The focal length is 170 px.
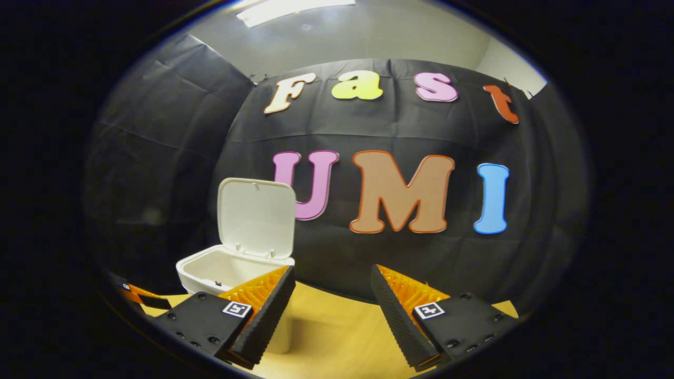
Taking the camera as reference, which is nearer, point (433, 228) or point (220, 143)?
point (433, 228)

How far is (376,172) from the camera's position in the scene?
546mm

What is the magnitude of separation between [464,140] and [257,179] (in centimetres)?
84.8

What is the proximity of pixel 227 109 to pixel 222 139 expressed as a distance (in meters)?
0.235

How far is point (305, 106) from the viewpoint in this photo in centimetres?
69.1

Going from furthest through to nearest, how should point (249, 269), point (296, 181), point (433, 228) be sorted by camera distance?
1. point (296, 181)
2. point (433, 228)
3. point (249, 269)

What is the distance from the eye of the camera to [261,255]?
0.337 metres

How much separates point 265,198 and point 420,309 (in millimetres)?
321

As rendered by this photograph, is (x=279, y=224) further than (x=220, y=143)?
No

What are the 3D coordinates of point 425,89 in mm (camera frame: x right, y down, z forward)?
(399, -564, 497)

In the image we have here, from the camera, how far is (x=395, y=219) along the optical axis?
52.1 cm

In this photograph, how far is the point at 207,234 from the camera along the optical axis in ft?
2.537

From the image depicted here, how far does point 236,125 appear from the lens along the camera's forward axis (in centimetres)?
79.8

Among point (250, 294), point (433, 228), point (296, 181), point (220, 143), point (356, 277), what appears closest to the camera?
point (250, 294)

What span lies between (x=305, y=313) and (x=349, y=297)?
20.3cm

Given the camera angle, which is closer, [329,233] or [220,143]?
[329,233]

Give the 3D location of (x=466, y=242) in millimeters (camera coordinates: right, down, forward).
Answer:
(437, 135, 425)

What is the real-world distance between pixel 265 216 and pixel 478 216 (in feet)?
2.019

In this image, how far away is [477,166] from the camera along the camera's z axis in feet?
1.367

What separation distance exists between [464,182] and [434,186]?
0.112 metres

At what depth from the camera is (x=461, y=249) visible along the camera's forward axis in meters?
0.432

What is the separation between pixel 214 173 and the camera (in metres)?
0.797

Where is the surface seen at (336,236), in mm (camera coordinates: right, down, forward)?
(15, 118, 603)
